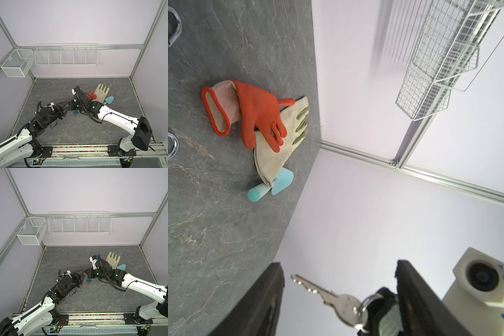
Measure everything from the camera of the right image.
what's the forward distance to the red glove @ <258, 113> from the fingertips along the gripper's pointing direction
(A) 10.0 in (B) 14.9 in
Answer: (A)
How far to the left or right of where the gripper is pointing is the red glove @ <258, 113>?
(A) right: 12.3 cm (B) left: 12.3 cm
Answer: (B)
